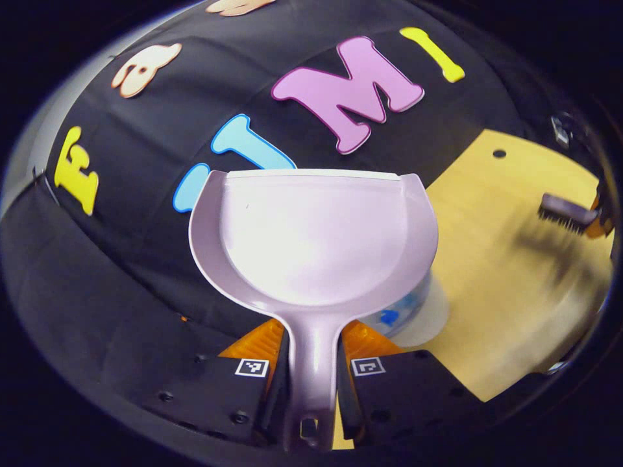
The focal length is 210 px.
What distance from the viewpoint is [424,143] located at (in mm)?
430

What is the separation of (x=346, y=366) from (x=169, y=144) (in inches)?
19.34

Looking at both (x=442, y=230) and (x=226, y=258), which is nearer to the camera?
(x=226, y=258)

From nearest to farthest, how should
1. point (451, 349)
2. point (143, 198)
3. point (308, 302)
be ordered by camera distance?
1. point (308, 302)
2. point (451, 349)
3. point (143, 198)

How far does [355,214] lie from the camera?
167 millimetres

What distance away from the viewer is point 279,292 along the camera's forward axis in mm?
147

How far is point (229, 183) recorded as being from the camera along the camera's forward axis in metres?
0.18

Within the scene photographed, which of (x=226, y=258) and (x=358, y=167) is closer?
(x=226, y=258)

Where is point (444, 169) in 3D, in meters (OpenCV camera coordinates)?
(0.391, -0.215, 0.495)

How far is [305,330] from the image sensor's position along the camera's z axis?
10.8cm

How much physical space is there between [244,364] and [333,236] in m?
0.12

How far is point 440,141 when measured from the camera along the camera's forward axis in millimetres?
429

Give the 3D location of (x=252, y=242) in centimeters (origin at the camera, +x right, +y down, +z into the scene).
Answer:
(-4.8, 0.8, 16.2)

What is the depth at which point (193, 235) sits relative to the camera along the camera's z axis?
0.14 m

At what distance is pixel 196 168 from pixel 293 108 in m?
0.24

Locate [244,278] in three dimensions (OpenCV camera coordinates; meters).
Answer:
(-0.052, 0.040, 0.152)

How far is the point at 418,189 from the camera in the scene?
158 mm

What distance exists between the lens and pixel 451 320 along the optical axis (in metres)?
0.27

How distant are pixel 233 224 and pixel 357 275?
0.11 meters

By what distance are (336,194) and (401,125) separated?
14.83 inches

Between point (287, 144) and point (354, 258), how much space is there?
0.33 metres

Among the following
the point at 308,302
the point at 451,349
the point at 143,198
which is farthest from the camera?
the point at 143,198

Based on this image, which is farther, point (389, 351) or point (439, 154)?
point (439, 154)
